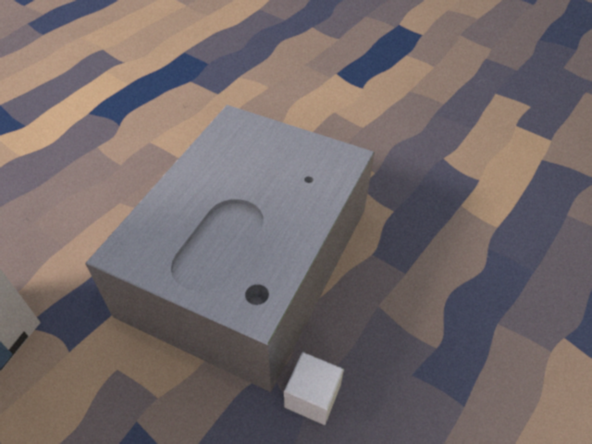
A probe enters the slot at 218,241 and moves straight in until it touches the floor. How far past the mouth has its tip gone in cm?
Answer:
approx. 0.3 centimetres
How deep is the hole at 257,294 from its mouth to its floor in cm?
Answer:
approx. 0.9 centimetres
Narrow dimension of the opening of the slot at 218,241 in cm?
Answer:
approx. 2.7 centimetres
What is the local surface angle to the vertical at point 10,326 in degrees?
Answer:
approx. 0°
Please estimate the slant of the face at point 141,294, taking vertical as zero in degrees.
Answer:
approx. 0°
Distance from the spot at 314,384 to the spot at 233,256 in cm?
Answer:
approx. 6.5 centimetres
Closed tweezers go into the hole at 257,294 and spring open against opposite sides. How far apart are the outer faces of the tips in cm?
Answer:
approx. 1.0 centimetres
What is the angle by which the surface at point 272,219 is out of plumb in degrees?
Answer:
approx. 90°
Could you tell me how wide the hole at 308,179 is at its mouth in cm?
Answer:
approx. 0.5 centimetres
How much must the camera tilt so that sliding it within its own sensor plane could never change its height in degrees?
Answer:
approx. 40°
